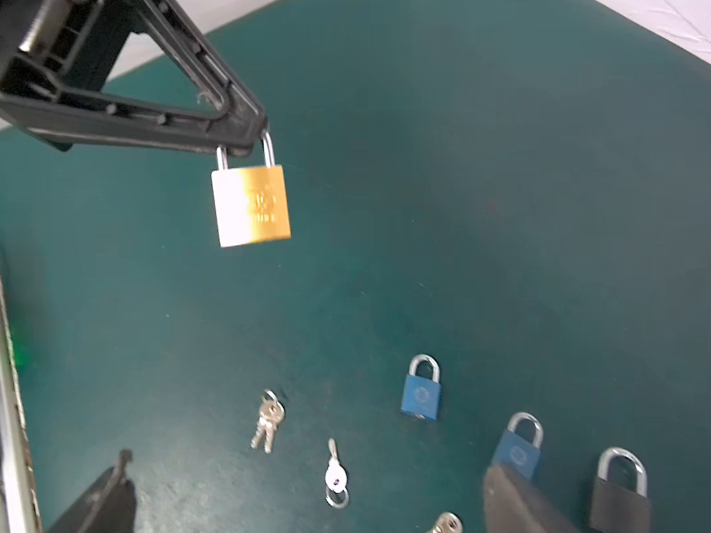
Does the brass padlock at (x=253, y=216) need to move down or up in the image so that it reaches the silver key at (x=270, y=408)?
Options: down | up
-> down
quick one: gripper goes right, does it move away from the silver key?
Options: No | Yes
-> Yes
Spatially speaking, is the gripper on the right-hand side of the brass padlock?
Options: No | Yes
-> Yes
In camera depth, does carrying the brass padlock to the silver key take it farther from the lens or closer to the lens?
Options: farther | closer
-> farther
